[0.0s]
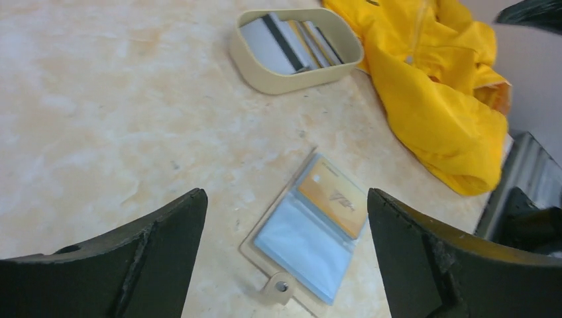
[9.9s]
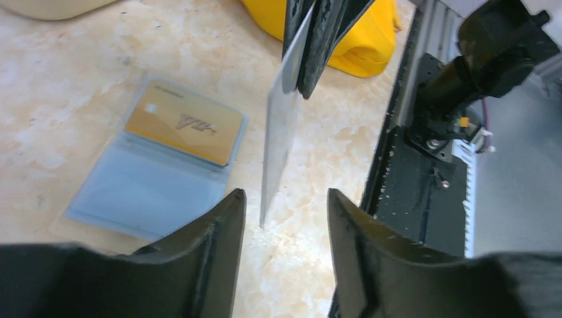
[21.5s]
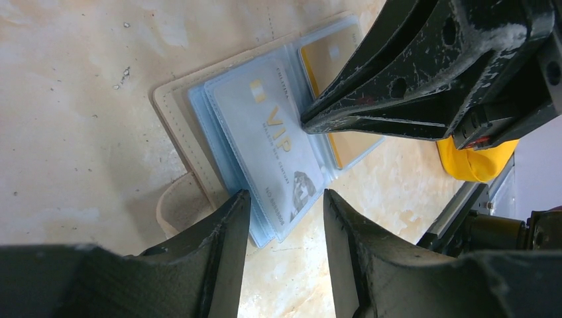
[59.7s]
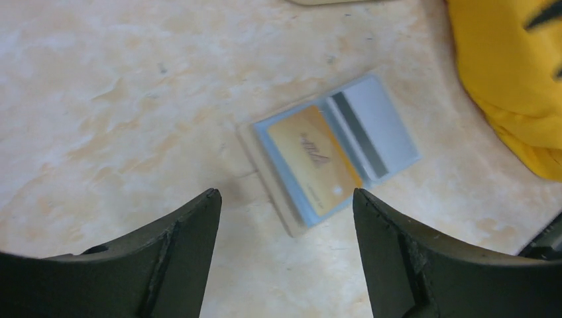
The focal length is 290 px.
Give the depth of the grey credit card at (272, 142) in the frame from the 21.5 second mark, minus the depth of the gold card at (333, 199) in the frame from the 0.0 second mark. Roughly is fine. -0.16 metres
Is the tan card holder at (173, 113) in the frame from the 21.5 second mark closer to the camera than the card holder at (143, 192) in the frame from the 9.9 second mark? Yes
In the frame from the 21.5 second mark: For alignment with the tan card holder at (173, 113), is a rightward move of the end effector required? No
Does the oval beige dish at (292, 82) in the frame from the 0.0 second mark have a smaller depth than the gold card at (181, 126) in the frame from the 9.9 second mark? No
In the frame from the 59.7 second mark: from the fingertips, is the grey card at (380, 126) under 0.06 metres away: No
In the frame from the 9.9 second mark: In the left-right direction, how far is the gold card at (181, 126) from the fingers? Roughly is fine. Left by 0.09 metres
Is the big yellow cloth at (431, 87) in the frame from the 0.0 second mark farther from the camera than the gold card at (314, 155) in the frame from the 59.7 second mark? Yes
